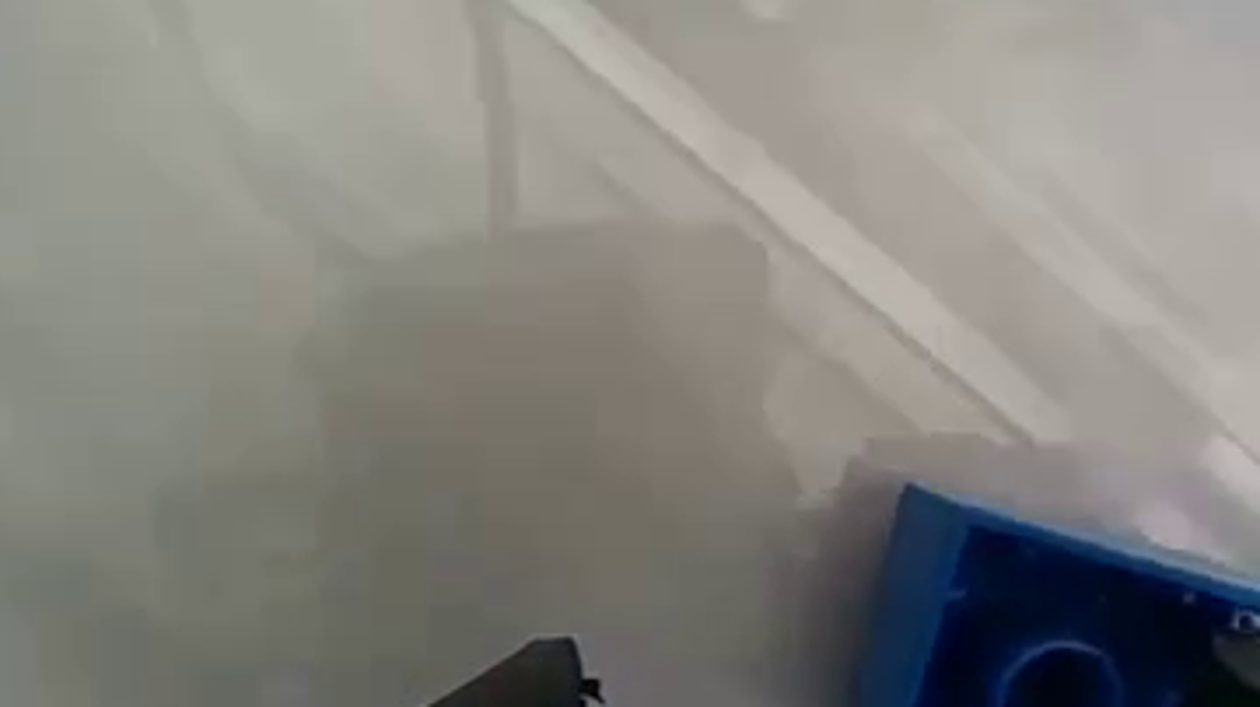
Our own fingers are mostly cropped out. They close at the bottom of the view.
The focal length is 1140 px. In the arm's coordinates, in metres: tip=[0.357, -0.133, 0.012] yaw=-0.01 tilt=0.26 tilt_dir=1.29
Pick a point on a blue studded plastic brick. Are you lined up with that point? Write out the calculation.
Blue studded plastic brick: at (1048, 628)
Going straight down, the gripper lands at: (854, 683)
Error right in the image: about 0.020 m
Error up in the image: about 0.004 m
Image right, in the arm's axes = (cos(yaw), sin(yaw)) = (cos(-0.01), sin(-0.01)) = (1.000, -0.010)
Image up, in the arm's axes = (-sin(yaw), cos(yaw)) = (0.010, 1.000)
Move = error right * image right + error up * image up = 0.020 * (1.000, -0.010) + 0.004 * (0.010, 1.000) = (0.020, 0.004) m
New position = tip + move = (0.357, -0.133) + (0.020, 0.004) = (0.377, -0.129) m
Distance to move = sqrt(0.020^2 + 0.004^2) = 0.02040 m
Lined up (within 0.02 m)? 0.02040 >= 0.02, so no
